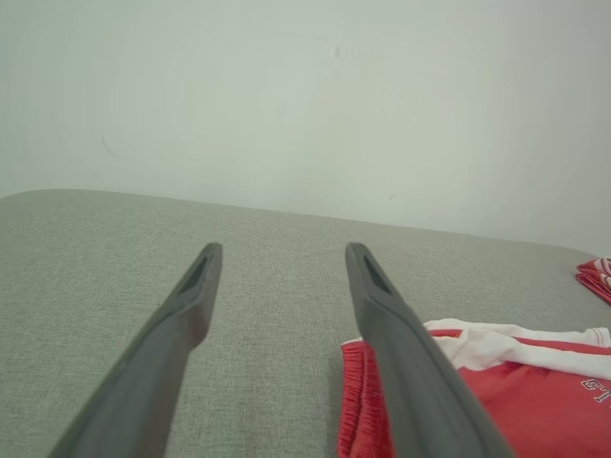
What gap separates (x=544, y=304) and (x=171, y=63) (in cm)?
62.1

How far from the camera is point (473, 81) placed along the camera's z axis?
574 mm

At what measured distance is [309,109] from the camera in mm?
551

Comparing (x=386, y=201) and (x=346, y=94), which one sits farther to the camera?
(x=386, y=201)

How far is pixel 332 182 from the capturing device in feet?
2.044

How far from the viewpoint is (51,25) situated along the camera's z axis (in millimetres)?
428

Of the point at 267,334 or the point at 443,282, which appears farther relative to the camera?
the point at 443,282

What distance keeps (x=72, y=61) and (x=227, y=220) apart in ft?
1.277

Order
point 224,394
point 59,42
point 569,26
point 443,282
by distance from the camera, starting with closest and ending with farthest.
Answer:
point 224,394 → point 443,282 → point 59,42 → point 569,26

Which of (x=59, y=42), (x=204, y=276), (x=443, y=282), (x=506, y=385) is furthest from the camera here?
(x=59, y=42)

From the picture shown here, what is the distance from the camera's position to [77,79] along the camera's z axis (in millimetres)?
469

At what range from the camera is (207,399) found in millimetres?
192

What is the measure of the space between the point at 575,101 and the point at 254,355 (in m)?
0.774

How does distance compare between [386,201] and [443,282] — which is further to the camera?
[386,201]

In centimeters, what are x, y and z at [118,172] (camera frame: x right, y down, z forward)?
(-35.1, -10.5, 54.7)

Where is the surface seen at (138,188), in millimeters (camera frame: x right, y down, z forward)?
(-321, -77, 566)

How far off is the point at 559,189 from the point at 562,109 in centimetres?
18.1

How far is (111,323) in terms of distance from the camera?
8.67 inches

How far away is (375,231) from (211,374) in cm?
31.3

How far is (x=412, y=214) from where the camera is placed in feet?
2.248

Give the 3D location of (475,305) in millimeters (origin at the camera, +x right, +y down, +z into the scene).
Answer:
(175, 78, 333)

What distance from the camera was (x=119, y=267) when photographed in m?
0.272

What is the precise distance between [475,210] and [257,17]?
23.02 inches
